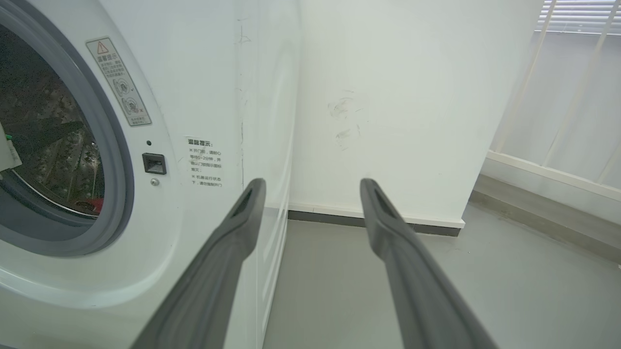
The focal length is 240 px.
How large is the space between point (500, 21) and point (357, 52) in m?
0.414

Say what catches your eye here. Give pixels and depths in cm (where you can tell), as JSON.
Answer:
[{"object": "blinded window", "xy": [578, 18]}, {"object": "washing machine", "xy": [203, 96], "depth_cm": 20.1}, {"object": "white wall", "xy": [388, 96], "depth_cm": 77.4}]

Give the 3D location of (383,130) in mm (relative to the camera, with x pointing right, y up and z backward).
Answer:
(246, 150, -819)

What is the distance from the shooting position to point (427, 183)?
88.9cm

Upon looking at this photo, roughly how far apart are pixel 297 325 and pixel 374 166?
558 millimetres

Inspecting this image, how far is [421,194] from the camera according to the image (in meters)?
0.908

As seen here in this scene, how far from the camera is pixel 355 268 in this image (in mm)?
793

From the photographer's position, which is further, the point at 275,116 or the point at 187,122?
the point at 275,116

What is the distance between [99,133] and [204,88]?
5.45 inches

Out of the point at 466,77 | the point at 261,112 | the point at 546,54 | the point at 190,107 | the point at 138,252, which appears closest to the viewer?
the point at 190,107

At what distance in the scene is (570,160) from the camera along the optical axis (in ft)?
4.029

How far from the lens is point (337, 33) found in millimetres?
709

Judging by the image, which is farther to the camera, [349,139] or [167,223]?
[349,139]

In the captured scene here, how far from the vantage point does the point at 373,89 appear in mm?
769

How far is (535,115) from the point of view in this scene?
3.978 feet

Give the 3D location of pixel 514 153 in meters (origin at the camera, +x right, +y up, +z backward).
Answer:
(1.133, 0.115, -1.313)

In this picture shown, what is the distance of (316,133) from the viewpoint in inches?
33.13

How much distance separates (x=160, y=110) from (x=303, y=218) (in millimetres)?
820
